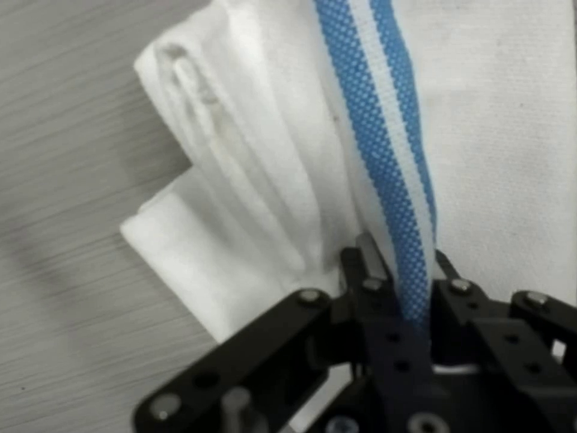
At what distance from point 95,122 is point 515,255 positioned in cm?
17.2

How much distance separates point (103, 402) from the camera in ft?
0.721

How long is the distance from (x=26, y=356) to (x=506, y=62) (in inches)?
9.53

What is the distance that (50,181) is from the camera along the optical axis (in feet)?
0.600

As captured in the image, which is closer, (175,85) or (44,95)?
(175,85)

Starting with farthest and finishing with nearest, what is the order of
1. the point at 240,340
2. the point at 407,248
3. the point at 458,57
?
1. the point at 458,57
2. the point at 407,248
3. the point at 240,340

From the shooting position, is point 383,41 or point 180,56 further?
point 180,56

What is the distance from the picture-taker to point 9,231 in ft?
0.630

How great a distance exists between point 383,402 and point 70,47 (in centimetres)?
16.0

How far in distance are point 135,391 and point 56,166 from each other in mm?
112

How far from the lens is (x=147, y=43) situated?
0.162 metres

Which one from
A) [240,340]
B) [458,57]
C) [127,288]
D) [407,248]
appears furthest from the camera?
[127,288]

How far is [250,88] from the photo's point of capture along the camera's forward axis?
0.148 m

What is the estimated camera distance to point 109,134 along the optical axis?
0.572 feet

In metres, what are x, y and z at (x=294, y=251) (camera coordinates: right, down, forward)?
(0.002, 0.013, 0.168)

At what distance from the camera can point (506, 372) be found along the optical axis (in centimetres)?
8.7

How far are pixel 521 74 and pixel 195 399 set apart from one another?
0.484 ft

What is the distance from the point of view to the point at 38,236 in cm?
19.2

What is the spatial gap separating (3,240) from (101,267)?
42 mm

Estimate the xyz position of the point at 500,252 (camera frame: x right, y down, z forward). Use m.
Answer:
(0.084, 0.014, 0.172)

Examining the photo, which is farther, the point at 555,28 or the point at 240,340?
the point at 555,28

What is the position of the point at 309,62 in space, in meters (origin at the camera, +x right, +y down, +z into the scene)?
(0.007, -0.051, 0.145)

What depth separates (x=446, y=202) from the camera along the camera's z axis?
0.170 m
